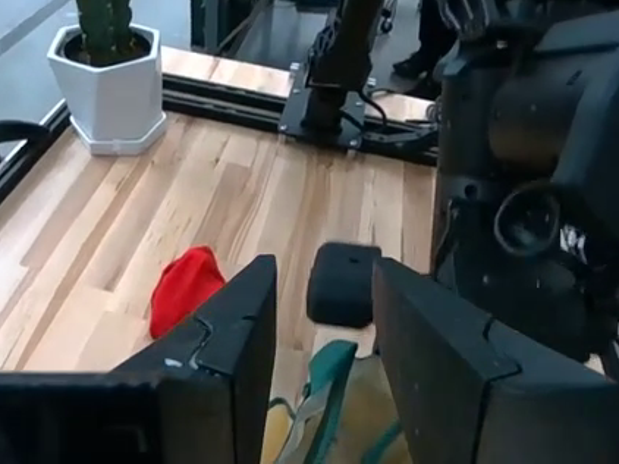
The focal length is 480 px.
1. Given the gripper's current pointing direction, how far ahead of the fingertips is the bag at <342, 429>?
0.149 metres.
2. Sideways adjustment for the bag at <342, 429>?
Right 0.030 metres.
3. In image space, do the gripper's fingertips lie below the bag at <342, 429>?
No.
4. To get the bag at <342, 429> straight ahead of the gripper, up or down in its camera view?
Down.
